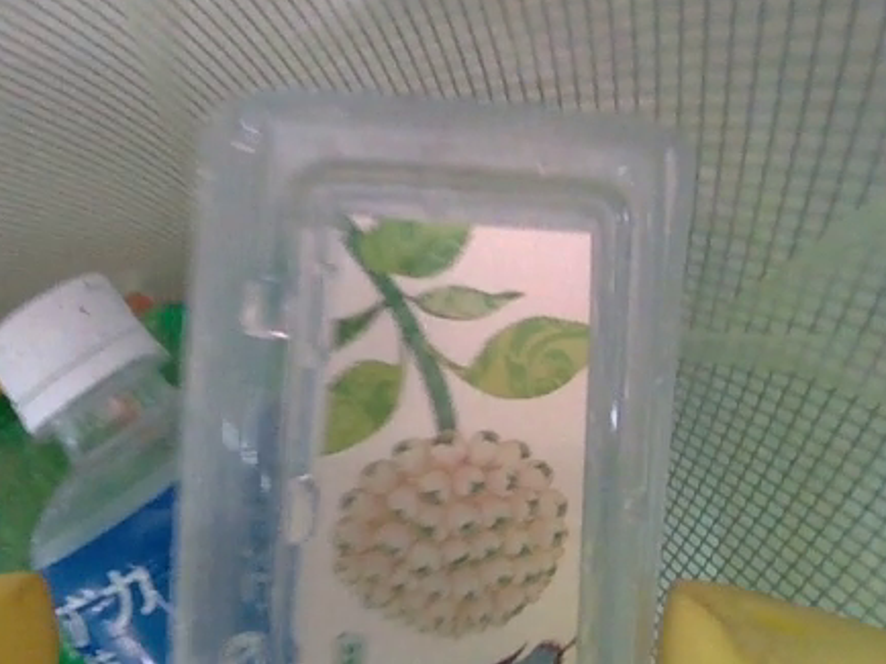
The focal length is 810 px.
If a horizontal line swept up the image from its bottom edge, which would it touch first, the white bottle near column 74, row 360 or the label near column 111, row 585?
The label
If you ran np.fliplr on the photo, which side would the white bottle near column 74, row 360 appear on, left or right?
Right
When the white bottle near column 74, row 360 is dragged toward the photo's centre, which side of it leads, left or right?
Right
